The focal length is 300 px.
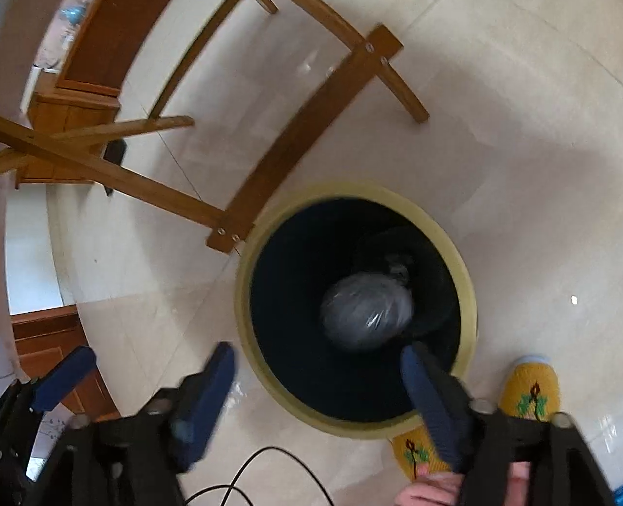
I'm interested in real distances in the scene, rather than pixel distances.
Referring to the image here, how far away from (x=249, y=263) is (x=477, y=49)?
48.6 centimetres

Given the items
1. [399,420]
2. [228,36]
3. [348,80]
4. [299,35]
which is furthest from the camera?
[228,36]

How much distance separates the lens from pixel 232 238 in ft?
1.457

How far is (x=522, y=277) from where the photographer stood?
354mm

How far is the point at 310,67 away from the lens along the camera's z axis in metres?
0.519

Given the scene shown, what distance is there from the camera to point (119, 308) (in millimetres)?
1060

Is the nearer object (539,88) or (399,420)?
(399,420)

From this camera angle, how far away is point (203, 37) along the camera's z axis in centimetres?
43.8

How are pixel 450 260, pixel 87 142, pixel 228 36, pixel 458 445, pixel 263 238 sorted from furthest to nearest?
pixel 228 36 > pixel 87 142 > pixel 263 238 > pixel 450 260 > pixel 458 445

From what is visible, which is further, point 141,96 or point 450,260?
point 141,96

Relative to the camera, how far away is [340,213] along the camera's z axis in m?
0.307

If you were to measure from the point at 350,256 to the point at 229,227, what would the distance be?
7.24 inches

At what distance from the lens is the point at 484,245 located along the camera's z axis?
383 mm

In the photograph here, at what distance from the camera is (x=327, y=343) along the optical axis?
0.379 metres

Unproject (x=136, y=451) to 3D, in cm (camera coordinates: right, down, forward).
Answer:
(-5.0, 5.5, 5.9)

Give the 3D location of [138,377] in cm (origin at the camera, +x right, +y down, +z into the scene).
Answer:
(-75.4, 52.4, 104.6)

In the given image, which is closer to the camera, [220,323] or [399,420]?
[399,420]

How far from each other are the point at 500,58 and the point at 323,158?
0.364 m

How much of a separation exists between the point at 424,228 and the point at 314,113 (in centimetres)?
21.4

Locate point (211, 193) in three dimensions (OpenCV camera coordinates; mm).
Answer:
(-241, -145, 679)

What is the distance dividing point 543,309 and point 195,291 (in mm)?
761

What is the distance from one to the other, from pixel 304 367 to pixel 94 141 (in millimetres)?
482

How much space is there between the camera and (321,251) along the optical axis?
1.199ft
